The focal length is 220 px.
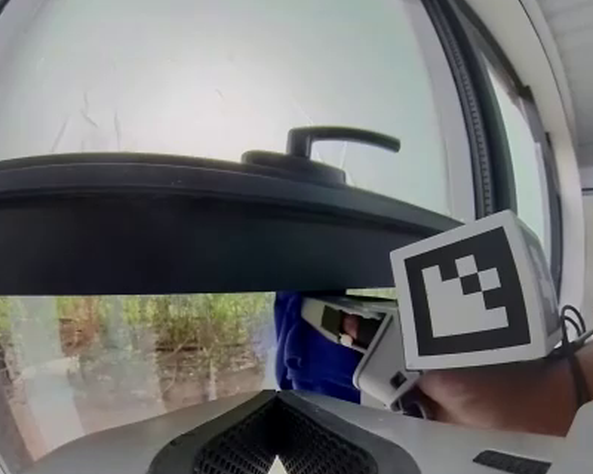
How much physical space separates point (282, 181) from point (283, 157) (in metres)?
0.053

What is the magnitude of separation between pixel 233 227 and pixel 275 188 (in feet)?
0.153

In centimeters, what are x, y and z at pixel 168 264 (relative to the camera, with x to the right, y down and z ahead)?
(-9.3, 1.8, 14.7)

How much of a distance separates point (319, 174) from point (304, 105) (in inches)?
4.56

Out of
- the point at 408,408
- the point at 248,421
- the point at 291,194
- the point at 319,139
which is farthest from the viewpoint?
the point at 319,139

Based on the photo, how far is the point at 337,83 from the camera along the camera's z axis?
31.3 cm

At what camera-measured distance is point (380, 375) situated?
0.110 metres

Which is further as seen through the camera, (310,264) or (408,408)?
(310,264)

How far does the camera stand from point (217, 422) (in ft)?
0.199

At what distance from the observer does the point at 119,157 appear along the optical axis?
0.431ft

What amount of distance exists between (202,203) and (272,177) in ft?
0.198

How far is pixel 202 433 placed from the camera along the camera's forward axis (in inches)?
2.10

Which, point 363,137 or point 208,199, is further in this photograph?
point 363,137

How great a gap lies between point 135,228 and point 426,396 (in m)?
0.220

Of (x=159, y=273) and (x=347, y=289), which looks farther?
(x=347, y=289)

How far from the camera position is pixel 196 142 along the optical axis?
0.215m

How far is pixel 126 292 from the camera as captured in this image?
13.1 centimetres

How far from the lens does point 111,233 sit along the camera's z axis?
0.418 ft

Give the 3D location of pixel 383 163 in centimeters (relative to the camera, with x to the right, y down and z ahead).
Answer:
(13.4, -11.6, 34.3)

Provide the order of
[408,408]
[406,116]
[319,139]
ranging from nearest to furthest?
[408,408] < [319,139] < [406,116]

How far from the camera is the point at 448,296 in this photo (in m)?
0.090

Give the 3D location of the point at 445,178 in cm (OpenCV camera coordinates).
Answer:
(31.9, -13.5, 44.7)
